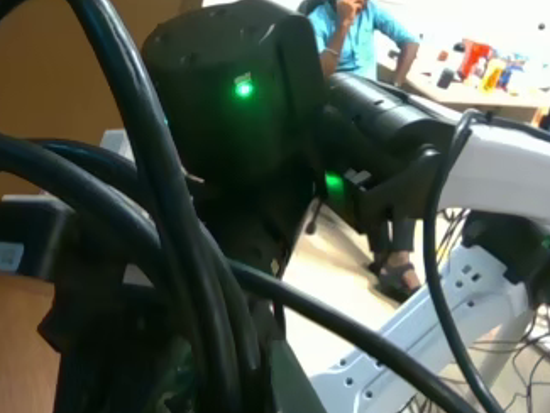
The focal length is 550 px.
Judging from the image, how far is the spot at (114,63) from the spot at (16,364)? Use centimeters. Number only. 62.8
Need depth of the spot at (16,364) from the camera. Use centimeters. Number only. 61.6
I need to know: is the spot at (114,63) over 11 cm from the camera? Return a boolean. false
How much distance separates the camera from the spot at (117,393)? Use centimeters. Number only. 18.8
